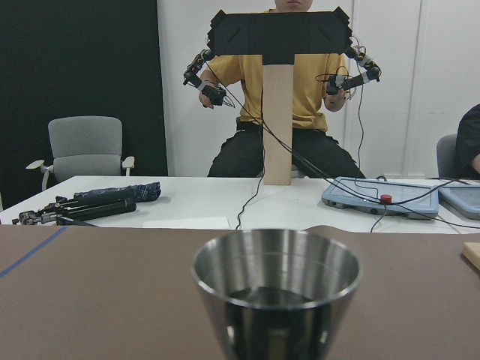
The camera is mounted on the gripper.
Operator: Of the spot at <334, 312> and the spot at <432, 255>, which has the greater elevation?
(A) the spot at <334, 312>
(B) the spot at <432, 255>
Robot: A
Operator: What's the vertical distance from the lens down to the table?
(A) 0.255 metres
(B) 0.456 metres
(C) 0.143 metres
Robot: A
